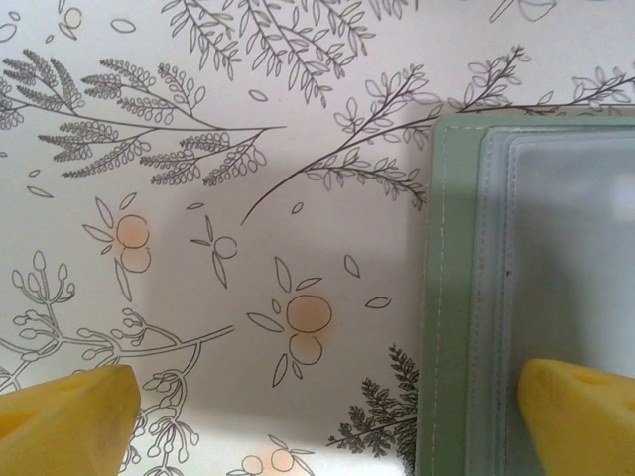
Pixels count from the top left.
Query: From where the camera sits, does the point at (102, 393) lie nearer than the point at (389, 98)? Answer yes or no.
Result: Yes
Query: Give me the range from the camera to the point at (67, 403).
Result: Approximately 7.1 centimeters
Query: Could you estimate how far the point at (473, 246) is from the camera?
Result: Approximately 9.8 centimeters
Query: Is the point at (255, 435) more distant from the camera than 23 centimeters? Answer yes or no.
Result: No
